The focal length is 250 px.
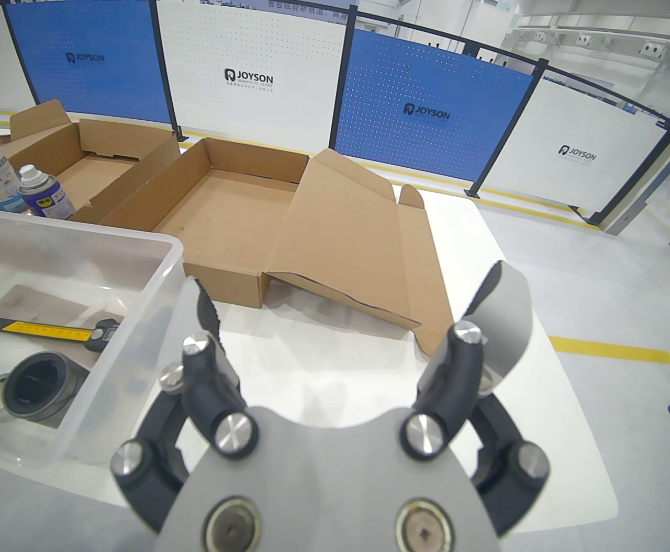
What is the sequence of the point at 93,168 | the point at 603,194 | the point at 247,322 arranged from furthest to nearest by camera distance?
1. the point at 603,194
2. the point at 93,168
3. the point at 247,322

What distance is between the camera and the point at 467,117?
2048 millimetres

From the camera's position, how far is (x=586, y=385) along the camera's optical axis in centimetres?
115.8

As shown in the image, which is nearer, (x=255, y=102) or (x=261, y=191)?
(x=261, y=191)

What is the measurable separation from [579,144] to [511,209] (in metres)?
0.760

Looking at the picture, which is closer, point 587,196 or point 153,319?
point 153,319

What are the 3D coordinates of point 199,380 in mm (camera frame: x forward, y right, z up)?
(71, -39, -33)

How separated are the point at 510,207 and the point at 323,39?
2171 millimetres

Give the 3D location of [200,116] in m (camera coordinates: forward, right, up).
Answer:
(2.270, -1.247, 1.398)

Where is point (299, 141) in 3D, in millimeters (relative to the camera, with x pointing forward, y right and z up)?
(2379, -328, 1190)

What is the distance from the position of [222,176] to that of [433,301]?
0.465 meters

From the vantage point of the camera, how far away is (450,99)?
1970mm

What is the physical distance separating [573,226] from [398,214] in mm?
2881

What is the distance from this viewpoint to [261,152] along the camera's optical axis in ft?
1.624

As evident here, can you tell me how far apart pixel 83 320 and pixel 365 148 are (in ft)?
8.099

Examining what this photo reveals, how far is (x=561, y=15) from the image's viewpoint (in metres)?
2.159

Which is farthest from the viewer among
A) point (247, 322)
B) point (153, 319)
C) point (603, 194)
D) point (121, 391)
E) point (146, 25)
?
point (603, 194)

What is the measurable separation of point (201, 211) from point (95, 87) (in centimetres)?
303.1

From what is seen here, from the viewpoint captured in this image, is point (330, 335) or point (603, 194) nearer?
point (330, 335)

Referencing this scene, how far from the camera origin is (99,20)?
1717 mm

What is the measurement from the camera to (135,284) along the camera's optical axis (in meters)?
0.299

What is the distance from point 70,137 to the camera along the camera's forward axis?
0.452m

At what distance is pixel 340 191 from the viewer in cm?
45.1
